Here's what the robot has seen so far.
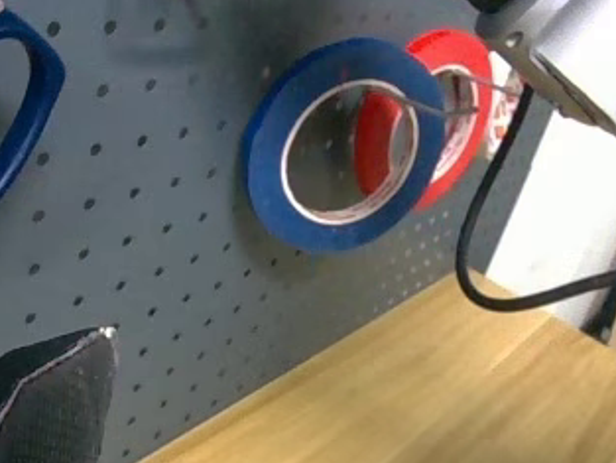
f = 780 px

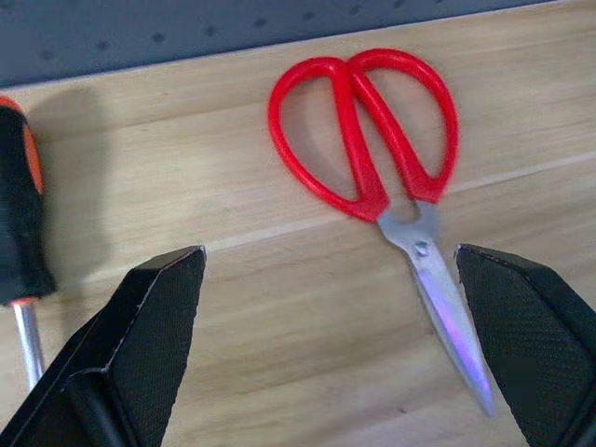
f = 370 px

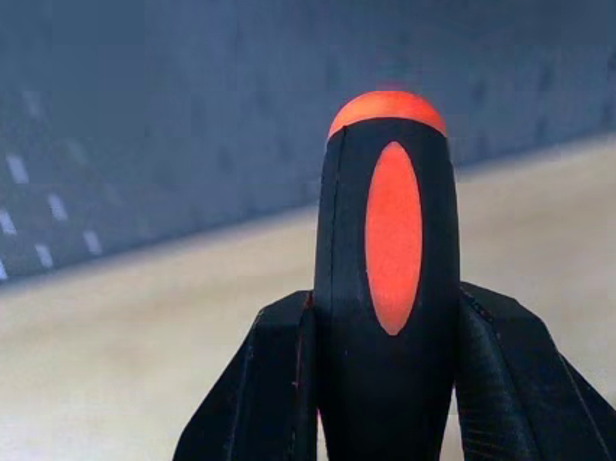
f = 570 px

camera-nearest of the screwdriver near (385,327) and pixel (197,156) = The screwdriver near (385,327)
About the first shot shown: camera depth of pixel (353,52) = 38 cm
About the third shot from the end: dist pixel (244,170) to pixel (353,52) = 8 cm
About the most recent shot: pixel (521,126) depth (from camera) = 24 cm
